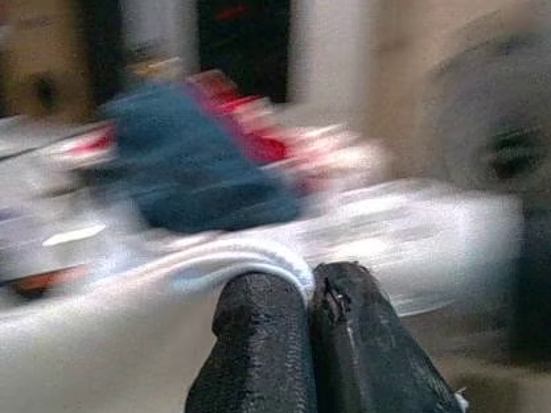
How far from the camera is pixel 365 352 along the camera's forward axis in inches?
2.62

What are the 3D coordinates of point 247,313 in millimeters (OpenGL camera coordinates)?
(-4, -15, -74)

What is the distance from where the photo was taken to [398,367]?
0.208 feet

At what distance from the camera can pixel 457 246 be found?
0.568 ft

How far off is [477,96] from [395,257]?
803 millimetres

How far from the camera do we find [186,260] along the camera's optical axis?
3.55 inches

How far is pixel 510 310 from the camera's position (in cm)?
16.7

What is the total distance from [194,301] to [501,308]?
115 mm

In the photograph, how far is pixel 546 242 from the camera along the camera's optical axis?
0.166 metres

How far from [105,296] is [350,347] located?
0.052 m

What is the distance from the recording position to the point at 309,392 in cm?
6.2

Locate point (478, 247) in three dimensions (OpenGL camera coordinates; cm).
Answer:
(6.4, -1.3, -17.0)

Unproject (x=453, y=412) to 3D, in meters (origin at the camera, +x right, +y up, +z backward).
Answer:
(0.020, -0.024, -0.060)

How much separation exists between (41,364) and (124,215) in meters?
0.550

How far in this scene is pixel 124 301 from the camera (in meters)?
0.096

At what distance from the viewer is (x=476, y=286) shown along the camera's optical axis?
0.554 ft

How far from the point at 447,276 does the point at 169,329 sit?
0.348 feet
